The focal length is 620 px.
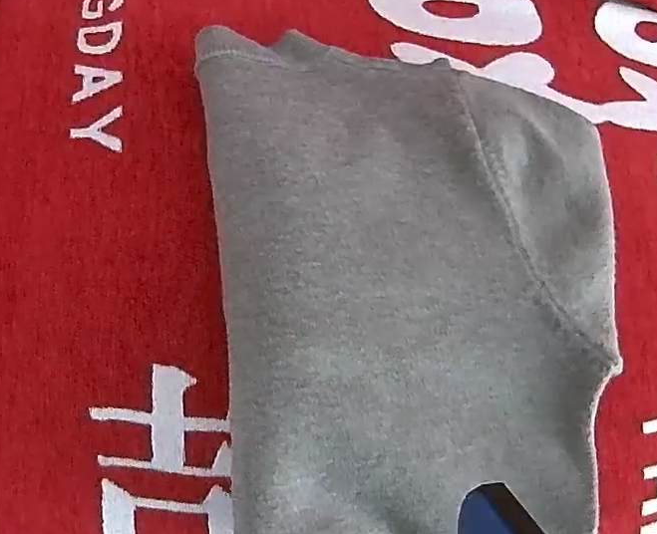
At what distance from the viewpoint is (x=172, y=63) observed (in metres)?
0.382

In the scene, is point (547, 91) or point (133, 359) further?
point (547, 91)

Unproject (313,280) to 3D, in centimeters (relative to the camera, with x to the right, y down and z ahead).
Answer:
(-0.7, 0.6, 28.9)

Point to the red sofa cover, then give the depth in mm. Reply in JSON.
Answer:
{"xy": [15, 246], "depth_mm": 334}

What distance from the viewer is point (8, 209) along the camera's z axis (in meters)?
0.342

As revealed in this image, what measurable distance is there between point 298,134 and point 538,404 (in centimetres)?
18.7

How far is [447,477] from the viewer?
0.942ft

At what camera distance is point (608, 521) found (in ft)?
1.106

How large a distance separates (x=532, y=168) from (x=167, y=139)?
217 mm

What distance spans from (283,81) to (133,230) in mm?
122

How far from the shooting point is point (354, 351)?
0.284 metres

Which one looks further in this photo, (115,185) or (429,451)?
(115,185)

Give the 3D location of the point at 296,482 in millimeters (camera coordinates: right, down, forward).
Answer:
(-12, 96, 264)

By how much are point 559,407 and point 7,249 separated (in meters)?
0.327

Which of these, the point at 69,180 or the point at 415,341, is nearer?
the point at 415,341

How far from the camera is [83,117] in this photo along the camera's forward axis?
36.4cm

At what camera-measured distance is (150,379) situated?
31.8 centimetres

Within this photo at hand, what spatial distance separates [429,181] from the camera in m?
0.322
